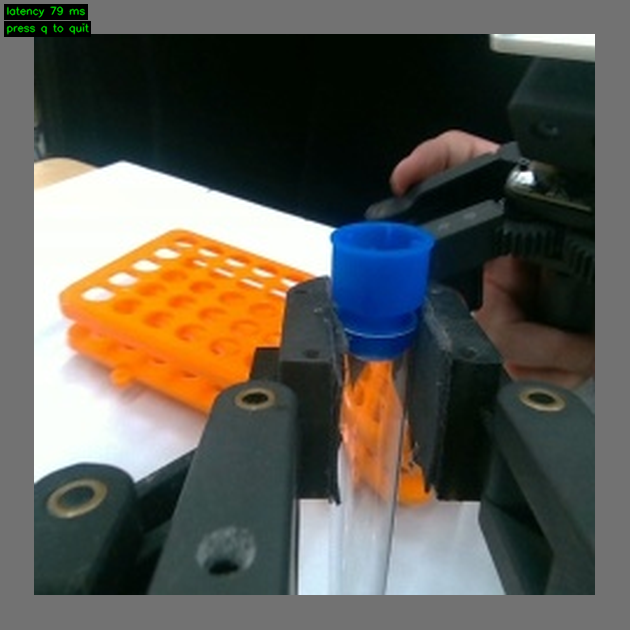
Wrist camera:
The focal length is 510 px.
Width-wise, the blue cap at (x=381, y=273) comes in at 0.017 m.
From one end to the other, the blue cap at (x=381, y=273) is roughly 0.027 m.
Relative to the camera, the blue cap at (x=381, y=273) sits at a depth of 0.089 m.
